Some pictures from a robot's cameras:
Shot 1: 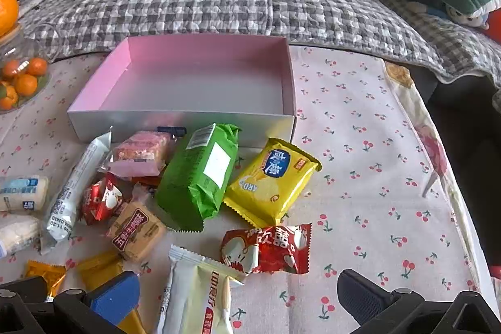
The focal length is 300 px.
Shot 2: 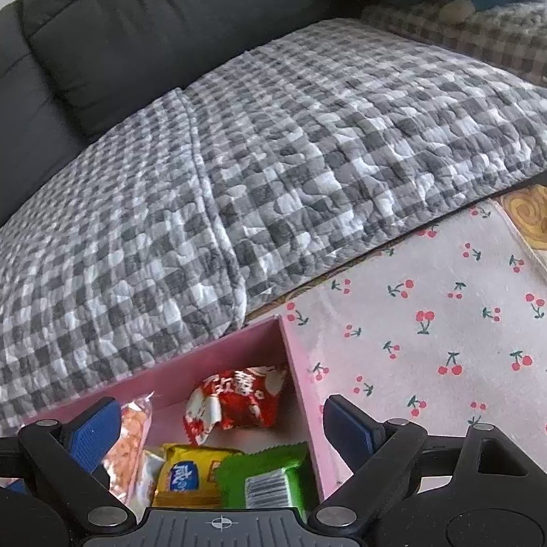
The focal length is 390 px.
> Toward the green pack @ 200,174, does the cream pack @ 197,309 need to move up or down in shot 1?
Up.
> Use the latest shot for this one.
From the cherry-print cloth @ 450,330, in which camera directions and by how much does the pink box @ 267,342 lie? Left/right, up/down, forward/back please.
0.109 metres to the left, 0.007 metres down, 0.030 metres forward.
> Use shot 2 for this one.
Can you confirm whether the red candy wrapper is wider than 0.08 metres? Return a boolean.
False
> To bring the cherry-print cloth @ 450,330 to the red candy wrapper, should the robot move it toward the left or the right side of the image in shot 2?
Left.
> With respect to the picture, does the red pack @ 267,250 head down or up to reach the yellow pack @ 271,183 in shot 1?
Up.
